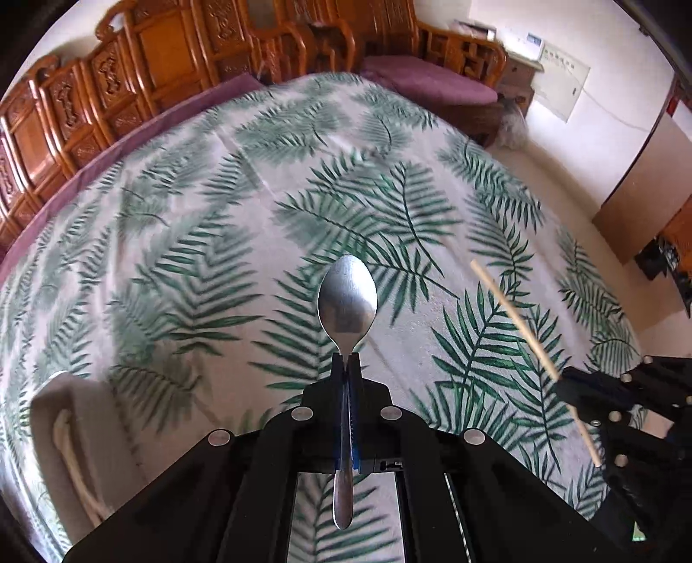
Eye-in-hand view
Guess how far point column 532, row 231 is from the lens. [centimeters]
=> around 23.9 cm
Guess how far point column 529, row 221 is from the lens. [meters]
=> around 0.246 m
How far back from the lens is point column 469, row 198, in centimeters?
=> around 25.5 cm
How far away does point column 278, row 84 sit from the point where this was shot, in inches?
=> around 16.1 in
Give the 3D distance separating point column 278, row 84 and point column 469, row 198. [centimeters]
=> around 45.4 cm
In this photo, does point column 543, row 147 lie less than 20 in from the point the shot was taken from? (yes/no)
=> no
